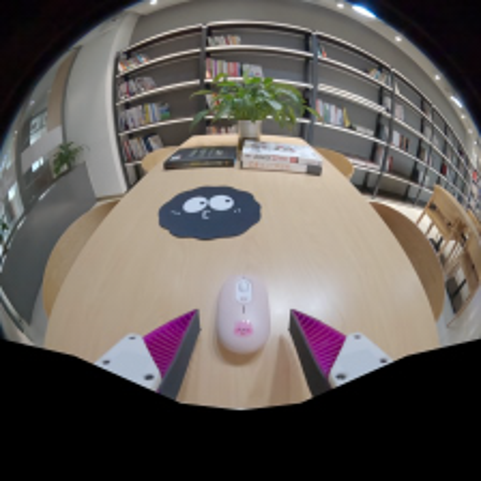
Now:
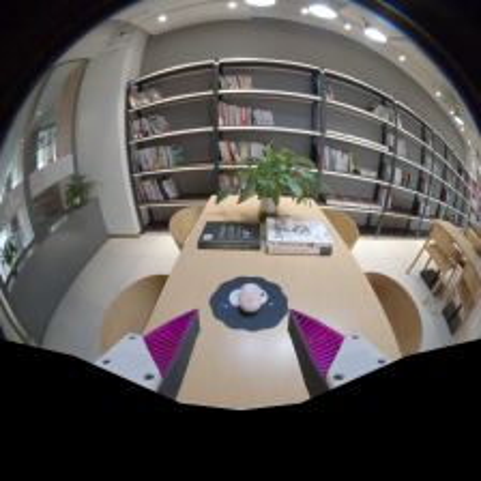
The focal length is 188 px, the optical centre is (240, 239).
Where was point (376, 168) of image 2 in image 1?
[373, 128]
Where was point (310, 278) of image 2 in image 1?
[293, 190]
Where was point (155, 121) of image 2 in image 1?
[142, 82]
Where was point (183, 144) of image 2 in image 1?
[170, 101]
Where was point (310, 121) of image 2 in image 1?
[302, 76]
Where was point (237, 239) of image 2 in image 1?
[207, 156]
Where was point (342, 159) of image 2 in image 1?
[336, 114]
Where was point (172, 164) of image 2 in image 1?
[159, 119]
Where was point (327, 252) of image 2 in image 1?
[316, 171]
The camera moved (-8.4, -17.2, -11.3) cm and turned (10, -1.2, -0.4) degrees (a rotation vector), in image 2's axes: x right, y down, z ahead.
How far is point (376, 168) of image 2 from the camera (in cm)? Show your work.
In image 1: (373, 128)
Lens distortion: too large to triangulate
Depth by eye ≈ 199.9 cm
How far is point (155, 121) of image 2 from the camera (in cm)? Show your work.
In image 1: (142, 82)
Lens distortion: too large to triangulate
Depth by eye ≈ 171.8 cm
